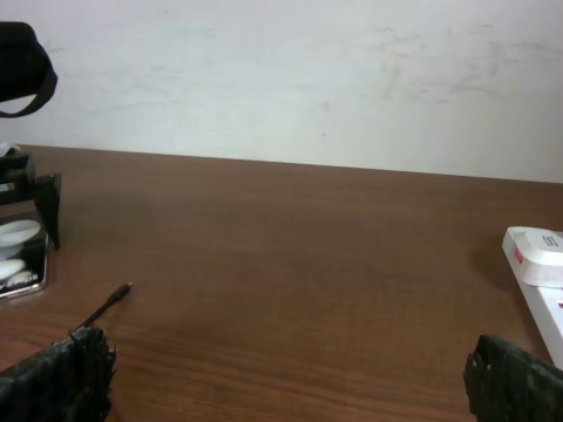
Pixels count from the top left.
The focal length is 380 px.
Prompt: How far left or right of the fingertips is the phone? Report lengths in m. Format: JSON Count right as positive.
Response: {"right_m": -0.292}

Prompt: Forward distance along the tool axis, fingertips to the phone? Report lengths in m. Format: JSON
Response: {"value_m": 0.246}

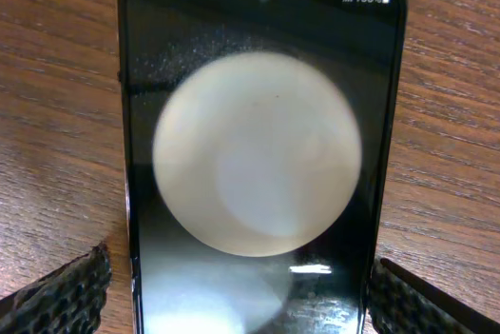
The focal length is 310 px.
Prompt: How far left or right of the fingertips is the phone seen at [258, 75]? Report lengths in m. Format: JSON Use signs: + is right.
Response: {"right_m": 0.005}

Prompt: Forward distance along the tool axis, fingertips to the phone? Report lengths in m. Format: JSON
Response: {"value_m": 0.014}

